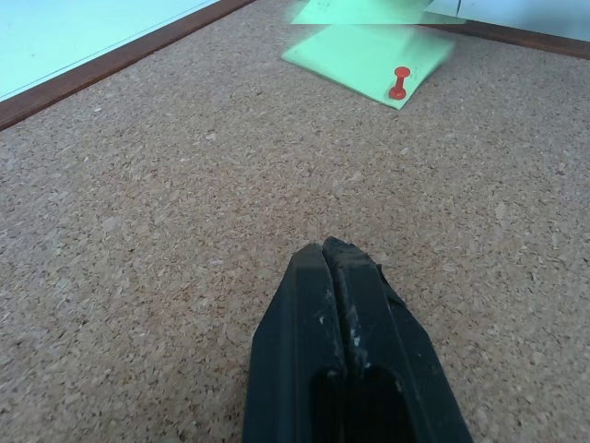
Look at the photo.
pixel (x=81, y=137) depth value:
147 millimetres
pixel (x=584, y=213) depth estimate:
118 millimetres
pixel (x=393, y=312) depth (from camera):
71 millimetres
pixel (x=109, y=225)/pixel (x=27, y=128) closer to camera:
pixel (x=109, y=225)
